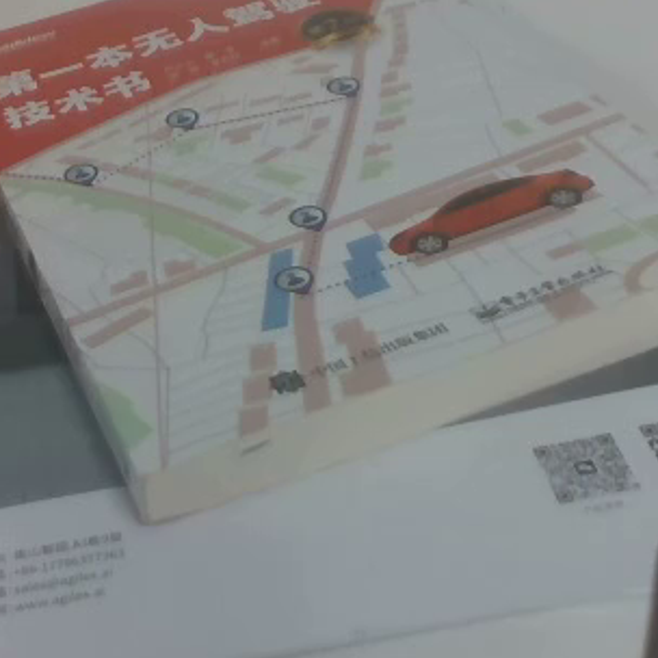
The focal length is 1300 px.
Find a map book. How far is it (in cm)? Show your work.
Location: (349, 221)
Edge pixels: (41, 291), (609, 91)
Span in pixels = sqrt((609 - 41)^2 + (291 - 91)^2) = 602 px
Real span: about 18.0 cm
Depth = focal length * real span / span in pixels = 1300 * 18.0 / 602 = 38.9 cm
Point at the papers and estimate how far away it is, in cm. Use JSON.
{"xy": [349, 544], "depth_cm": 29.5}
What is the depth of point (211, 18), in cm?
45.8
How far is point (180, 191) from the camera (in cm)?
37.7
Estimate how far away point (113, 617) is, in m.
0.286
